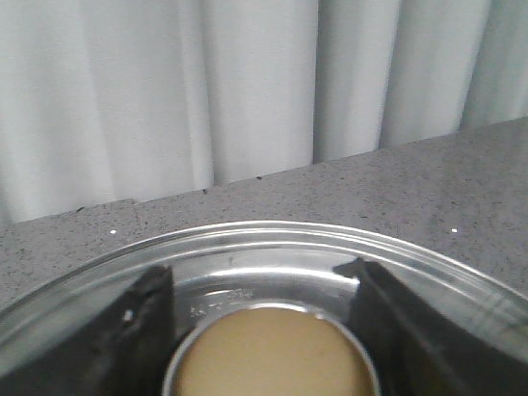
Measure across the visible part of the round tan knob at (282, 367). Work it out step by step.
Actual span ≈ 3.8 cm
Edges: (168, 367), (373, 367)
Apparent span = 373 − 168 = 205 px
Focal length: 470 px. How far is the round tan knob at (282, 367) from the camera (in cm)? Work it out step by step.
Distance = focal length × actual span ÷ apparent span = 470 × 3.8 ÷ 205 = 8.7 cm
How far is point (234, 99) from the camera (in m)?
0.483
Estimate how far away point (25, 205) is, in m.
0.465
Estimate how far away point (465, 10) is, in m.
0.548
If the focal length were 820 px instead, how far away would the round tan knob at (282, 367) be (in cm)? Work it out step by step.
Distance = focal length × actual span ÷ apparent span = 820 × 3.8 ÷ 205 = 15.2 cm
